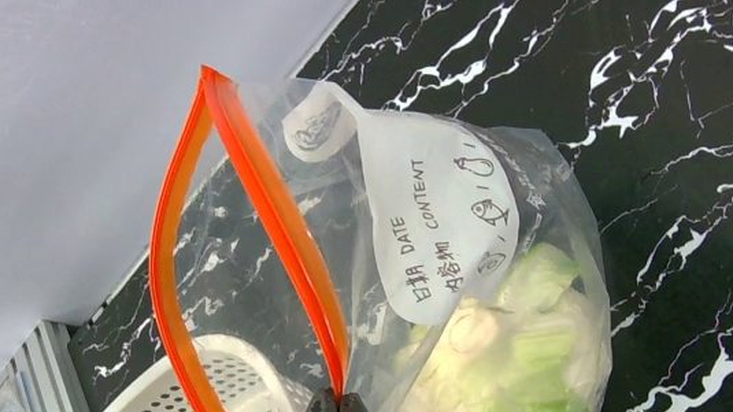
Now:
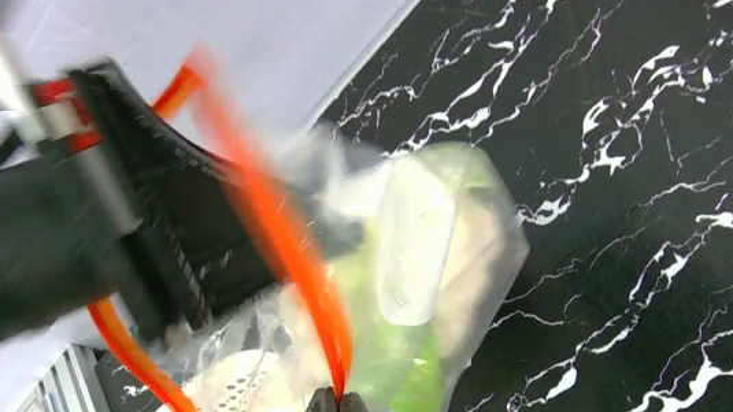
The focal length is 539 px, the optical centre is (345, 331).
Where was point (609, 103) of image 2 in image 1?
[621, 53]
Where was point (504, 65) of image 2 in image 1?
[503, 10]
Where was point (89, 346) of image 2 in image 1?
[62, 322]
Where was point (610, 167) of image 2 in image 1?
[620, 128]
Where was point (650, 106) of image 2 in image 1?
[668, 56]
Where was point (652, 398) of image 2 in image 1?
[659, 395]
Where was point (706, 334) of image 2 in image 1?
[724, 323]
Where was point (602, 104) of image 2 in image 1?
[613, 55]
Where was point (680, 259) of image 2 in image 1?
[697, 235]
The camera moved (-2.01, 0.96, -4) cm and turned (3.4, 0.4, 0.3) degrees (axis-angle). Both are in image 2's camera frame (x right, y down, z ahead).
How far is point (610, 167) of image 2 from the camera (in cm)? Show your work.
Match in image 1: (620, 128)
Lens distortion: small
Without the rotation = (620, 128) rotated by (-3.4, -0.4, -0.3) degrees = (609, 163)
Parallax in y = 163 − 167 = -4 px, too small to triangulate
Estimated depth ≈ 37.4 cm
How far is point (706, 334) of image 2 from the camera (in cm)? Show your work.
Match in image 1: (724, 323)
Lens distortion: small
Without the rotation = (724, 323) rotated by (-3.4, -0.4, -0.3) degrees = (719, 353)
Parallax in y = 353 − 334 = 19 px
Pixels from centre = 353 − 331 = 22 px
Depth = (focal length × move down − pixels from centre × move ahead) / parallax = (539 × 0.96 − 22 × (-4)) / 19 = (517.44 − (-88)) / 19 = 605.44 / 19 = 31.9 cm
